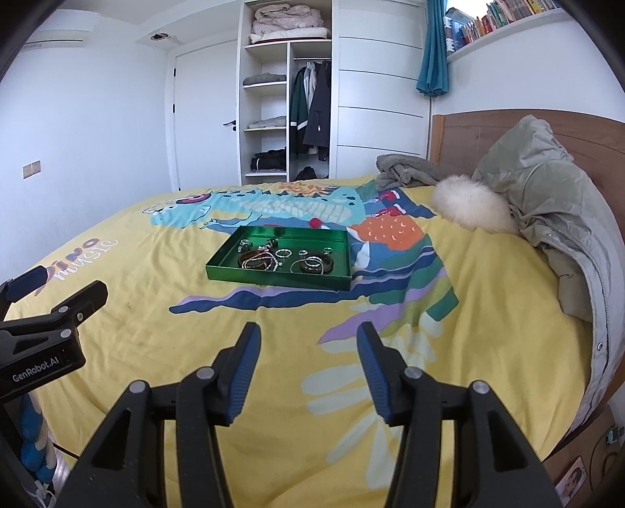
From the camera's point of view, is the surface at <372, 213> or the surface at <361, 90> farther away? The surface at <361, 90>.
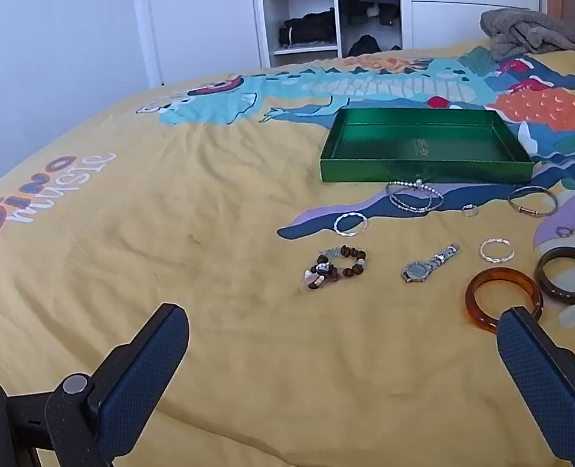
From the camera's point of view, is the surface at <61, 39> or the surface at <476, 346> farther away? The surface at <61, 39>.
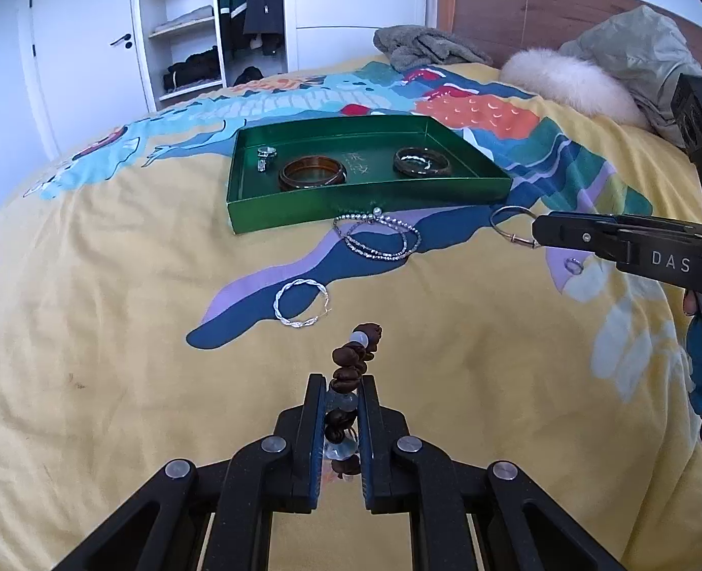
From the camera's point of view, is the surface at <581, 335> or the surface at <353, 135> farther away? The surface at <353, 135>.
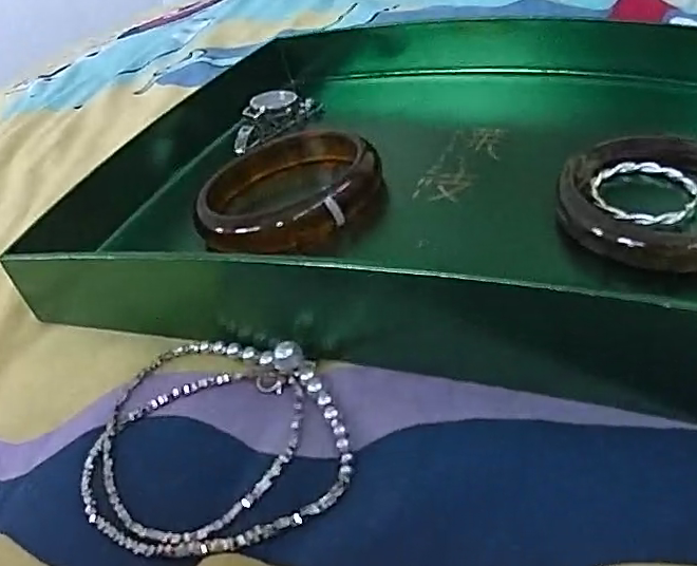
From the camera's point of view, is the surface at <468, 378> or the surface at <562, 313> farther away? The surface at <468, 378>.
